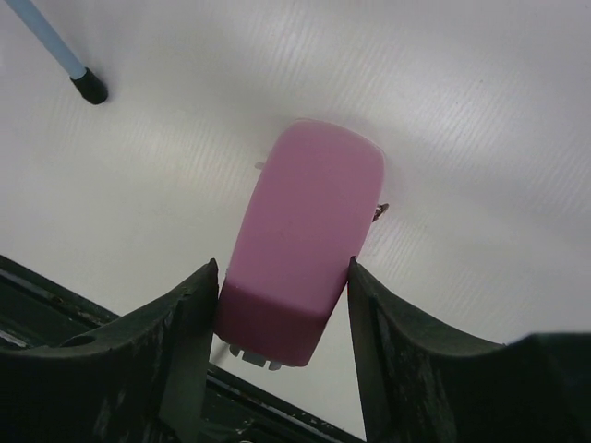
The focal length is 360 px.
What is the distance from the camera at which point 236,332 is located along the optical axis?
140mm

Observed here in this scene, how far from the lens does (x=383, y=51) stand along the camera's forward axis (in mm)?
267

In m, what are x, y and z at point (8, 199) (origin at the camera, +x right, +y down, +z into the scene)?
(-0.290, -0.024, 0.359)

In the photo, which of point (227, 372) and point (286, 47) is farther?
point (227, 372)

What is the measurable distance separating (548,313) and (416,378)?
0.324 metres

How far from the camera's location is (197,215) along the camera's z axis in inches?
13.13

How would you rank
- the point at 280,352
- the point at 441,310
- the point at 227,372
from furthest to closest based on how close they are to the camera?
the point at 227,372
the point at 441,310
the point at 280,352

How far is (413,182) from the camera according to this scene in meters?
0.295

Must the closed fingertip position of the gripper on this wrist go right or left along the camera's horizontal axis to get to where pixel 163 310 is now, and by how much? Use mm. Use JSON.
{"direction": "left", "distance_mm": 29}

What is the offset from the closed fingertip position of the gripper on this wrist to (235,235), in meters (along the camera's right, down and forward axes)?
(-0.051, -0.008, 0.186)

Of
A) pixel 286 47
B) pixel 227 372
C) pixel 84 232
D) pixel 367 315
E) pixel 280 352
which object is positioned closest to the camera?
pixel 367 315

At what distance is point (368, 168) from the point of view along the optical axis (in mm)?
153

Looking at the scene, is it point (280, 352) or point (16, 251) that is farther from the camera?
point (16, 251)

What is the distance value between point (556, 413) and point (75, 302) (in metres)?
0.455

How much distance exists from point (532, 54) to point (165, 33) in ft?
0.902

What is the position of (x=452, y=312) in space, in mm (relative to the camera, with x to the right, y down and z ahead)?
(140, 81, 328)

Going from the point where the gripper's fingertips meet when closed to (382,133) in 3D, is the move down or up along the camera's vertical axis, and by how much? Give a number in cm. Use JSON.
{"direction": "up", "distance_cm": 9.1}

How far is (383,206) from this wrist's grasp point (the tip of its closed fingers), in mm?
177

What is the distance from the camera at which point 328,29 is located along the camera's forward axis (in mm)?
268

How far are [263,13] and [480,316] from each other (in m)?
0.313

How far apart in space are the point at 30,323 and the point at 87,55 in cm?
30.7

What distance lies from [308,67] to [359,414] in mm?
344

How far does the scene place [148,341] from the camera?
0.078 m

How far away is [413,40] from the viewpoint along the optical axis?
0.262m

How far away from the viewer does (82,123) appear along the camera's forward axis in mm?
320

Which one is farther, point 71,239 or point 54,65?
point 71,239

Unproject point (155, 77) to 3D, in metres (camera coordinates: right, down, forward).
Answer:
(-0.118, -0.121, 0.298)
